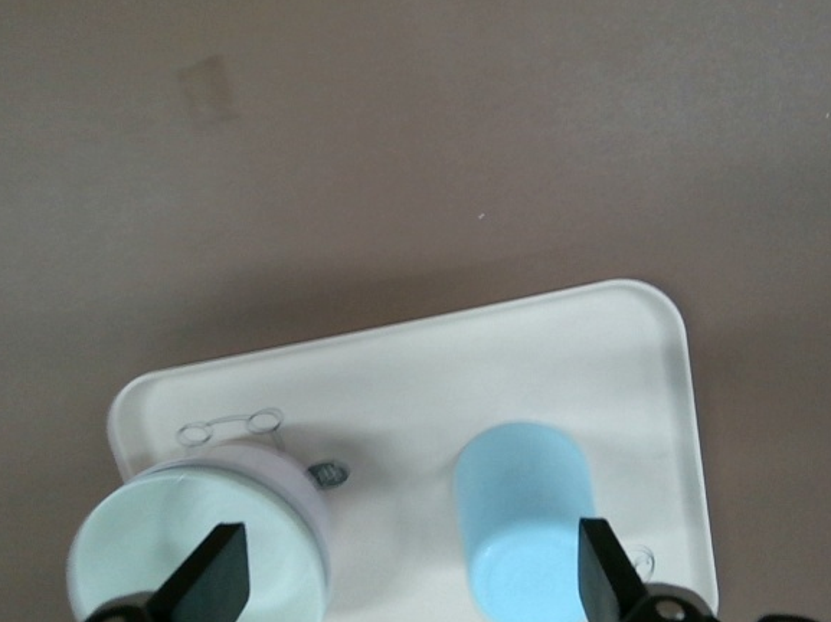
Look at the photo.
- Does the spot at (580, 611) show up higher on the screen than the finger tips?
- no
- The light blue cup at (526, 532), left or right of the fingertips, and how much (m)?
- right: 0.040 meters
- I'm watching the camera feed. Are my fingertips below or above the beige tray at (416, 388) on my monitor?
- below
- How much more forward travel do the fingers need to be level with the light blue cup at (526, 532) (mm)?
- 51 millimeters
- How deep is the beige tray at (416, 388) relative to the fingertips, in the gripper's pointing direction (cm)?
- 13.4 centimeters
